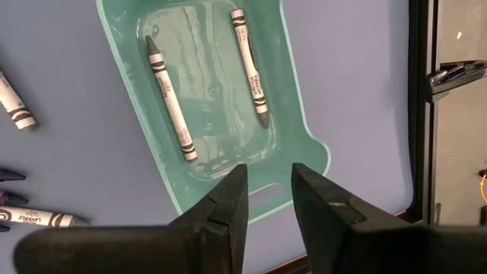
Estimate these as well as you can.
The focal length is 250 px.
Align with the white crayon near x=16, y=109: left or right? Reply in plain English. Relative to the gripper, the white crayon near x=16, y=109 is on the left.
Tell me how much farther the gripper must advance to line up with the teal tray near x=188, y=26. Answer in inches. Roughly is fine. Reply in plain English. The approach-axis offset between the TCP and the teal tray near x=188, y=26 is 4 inches.
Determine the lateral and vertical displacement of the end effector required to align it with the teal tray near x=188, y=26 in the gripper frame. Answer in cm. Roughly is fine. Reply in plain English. The sideways and vertical offset from the gripper's axis to the teal tray near x=188, y=26 is 5 centimeters left and 7 centimeters up.
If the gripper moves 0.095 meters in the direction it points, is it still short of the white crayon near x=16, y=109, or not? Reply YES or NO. NO
